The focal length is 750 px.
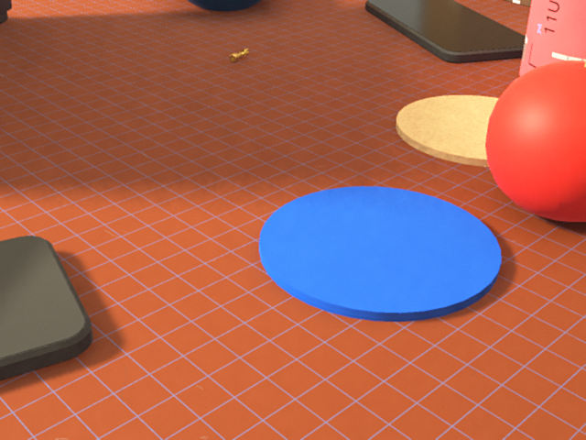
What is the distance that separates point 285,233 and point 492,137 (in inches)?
3.83

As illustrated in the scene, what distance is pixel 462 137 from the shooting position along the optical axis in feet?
1.310

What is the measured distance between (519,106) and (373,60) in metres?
0.233

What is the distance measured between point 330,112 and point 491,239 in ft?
0.526

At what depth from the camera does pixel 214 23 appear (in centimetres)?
60.2

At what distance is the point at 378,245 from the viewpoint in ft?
0.994

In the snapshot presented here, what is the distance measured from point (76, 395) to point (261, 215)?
126mm

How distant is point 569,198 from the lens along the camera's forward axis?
0.301 metres

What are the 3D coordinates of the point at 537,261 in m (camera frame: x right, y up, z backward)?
(0.098, -0.017, -0.302)

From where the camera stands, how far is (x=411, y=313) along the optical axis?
265mm

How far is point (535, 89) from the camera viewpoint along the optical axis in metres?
0.304

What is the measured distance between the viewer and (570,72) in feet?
0.997

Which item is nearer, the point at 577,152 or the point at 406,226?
the point at 577,152

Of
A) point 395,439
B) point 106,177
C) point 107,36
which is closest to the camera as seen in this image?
point 395,439

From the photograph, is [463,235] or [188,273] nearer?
[188,273]

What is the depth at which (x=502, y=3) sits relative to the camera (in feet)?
2.221

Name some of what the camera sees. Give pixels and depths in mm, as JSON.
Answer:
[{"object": "phone", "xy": [450, 29], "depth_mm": 567}]

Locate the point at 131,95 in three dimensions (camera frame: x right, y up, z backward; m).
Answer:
(-0.098, 0.075, -0.457)
